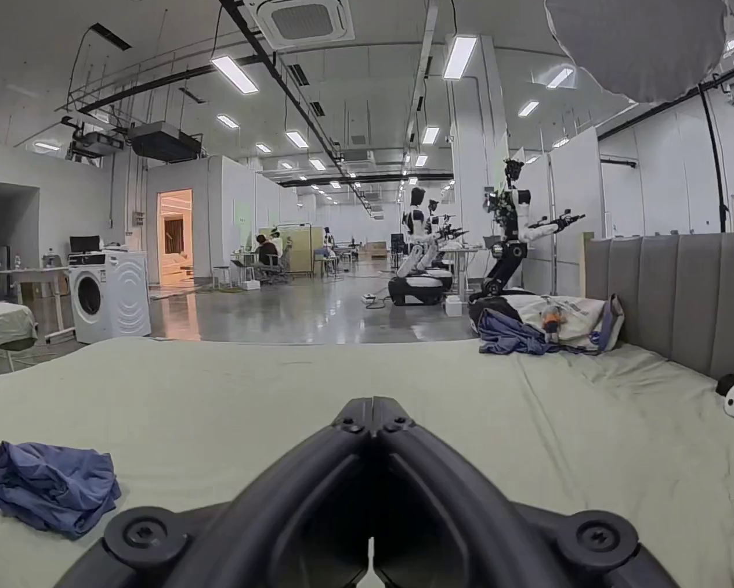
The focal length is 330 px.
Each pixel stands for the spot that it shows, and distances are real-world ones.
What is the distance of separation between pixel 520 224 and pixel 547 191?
1235 mm

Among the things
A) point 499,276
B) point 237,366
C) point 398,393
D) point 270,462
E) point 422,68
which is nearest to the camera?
point 270,462

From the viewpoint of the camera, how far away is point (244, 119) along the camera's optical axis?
23.154 ft

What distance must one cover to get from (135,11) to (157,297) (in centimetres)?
530.8

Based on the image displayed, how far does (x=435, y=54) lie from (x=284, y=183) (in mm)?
4735

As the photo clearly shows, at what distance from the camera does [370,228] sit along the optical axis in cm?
746.4

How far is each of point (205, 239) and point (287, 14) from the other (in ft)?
17.197

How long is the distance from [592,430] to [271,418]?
2.054ft

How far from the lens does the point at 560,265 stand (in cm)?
320.2

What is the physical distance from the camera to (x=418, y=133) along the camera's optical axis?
7.281 m

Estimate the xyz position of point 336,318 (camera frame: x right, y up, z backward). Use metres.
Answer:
(-0.358, -0.296, -3.905)

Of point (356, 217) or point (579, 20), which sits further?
point (356, 217)

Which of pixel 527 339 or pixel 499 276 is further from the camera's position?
pixel 499 276

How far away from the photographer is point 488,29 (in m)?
4.876

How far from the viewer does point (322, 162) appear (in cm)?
769.5

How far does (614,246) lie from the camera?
2.999ft

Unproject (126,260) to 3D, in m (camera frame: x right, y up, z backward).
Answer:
(-2.186, 0.254, -2.480)

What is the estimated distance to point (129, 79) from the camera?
4.887 meters

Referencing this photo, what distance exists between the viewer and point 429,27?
3.925m

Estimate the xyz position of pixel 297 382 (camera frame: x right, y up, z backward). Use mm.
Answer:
(-182, -234, -842)

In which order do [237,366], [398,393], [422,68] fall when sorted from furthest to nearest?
[422,68], [237,366], [398,393]

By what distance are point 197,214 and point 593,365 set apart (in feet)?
24.895
